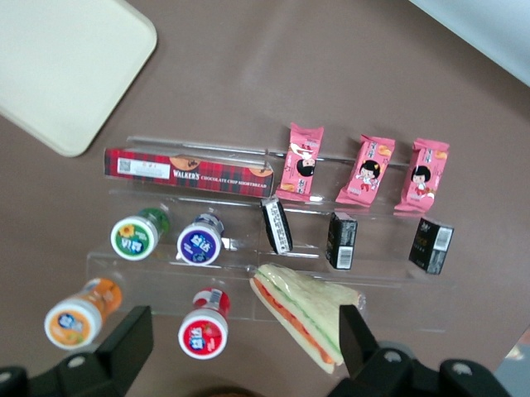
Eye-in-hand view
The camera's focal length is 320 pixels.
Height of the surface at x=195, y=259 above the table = 6.6 inches
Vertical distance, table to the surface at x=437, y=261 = 5.7 inches
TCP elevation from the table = 16.6 inches
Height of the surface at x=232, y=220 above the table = 0.9 inches
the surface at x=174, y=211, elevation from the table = 1.7 inches
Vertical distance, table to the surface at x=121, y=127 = 0.0 inches
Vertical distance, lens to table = 22.3 inches
